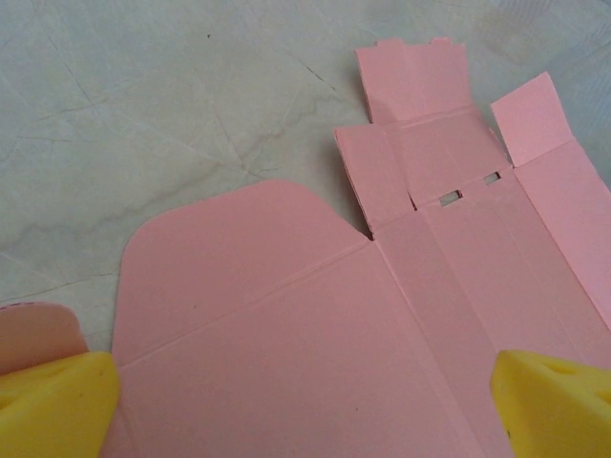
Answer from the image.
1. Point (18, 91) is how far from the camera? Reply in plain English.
Looks like 0.113 m.
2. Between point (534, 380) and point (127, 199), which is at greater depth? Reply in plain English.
Farther: point (127, 199)
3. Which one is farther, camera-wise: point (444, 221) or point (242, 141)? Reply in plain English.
Point (444, 221), it's more distant.
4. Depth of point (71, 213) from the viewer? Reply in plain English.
Point (71, 213) sits about 0.108 m away.
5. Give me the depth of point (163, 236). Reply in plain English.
Maybe 0.119 m.
